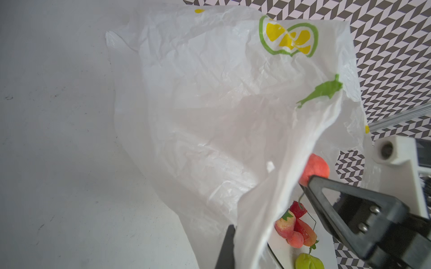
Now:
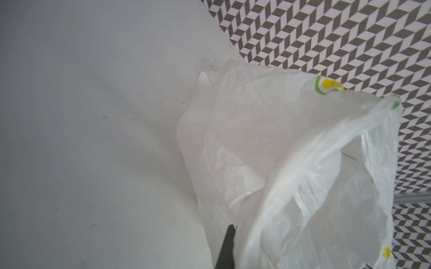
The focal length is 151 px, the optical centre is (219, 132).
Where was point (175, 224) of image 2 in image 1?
[150, 196]
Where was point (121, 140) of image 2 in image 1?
[55, 122]
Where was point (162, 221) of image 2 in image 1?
[135, 196]
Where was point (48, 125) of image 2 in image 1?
out of view
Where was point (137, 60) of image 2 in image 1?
[46, 17]
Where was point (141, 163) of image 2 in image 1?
[92, 144]
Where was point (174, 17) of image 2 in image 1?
out of view
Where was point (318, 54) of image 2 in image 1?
out of view
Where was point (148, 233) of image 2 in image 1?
[121, 211]
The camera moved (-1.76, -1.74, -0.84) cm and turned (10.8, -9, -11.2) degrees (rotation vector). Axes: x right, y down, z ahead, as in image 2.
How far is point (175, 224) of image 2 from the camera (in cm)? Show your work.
In image 1: (150, 196)
Lens distortion: small, but non-square pixels can throw off triangulation
Depth by eye ≈ 20.6 cm
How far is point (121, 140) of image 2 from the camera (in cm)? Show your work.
In image 1: (55, 122)
Lens distortion: small
With the camera's turn undone = (55, 122) rotated by (-10.8, 9, 11.2) degrees = (102, 125)
Shift in x = 102 − 121 = -19 px
Pixels from centre = 102 − 219 = -117 px
Depth = (focal length × move right − pixels from centre × move ahead) ÷ shift = (151 × (-1.76) − (-117) × (-0.84)) ÷ (-19) = (-265.76 − 98.28) ÷ (-19) = -364.04 ÷ (-19) = 19.2 cm
